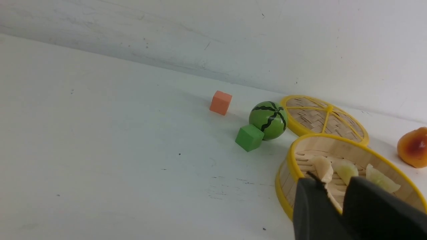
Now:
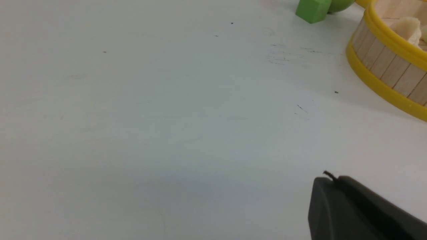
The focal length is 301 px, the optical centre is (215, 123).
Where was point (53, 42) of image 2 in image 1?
[12, 186]
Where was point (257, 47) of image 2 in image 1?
[199, 180]
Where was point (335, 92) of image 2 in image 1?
[262, 228]
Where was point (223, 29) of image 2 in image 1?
[171, 161]
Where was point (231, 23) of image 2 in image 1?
[179, 154]
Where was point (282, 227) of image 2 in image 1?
out of view
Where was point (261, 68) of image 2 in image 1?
[201, 205]
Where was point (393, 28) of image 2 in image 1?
[312, 164]
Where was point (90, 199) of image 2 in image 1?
out of view
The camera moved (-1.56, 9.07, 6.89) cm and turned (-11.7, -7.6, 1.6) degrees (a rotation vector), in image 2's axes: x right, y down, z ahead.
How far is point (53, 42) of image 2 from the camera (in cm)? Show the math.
Same point in image 1: (12, 186)
Lens distortion: small
Without the rotation = (12, 186) rotated by (11.7, 7.6, -1.6) degrees = (70, 126)
Disparity in y = 126 - 42 = 84 px
Pixels from centre = 126 - 123 = 3 px
Depth = (focal length × move down - pixels from centre × move ahead) / disparity = (301 × 9.07 - 3 × 6.89) / 84 = (2730.07 - 20.67) / 84 = 2709.4 / 84 = 32.3 cm
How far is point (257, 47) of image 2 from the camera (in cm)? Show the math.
Same point in image 1: (199, 180)
Lens distortion: small
Without the rotation = (199, 180) rotated by (11.7, 7.6, -1.6) degrees = (240, 118)
Disparity in y = 118 - 47 = 71 px
Pixels from centre = 118 - 123 = -5 px
Depth = (focal length × move down - pixels from centre × move ahead) / disparity = (301 × 9.07 - (-5) × 6.89) / 71 = (2730.07 - (-34.45)) / 71 = 2764.52 / 71 = 38.9 cm
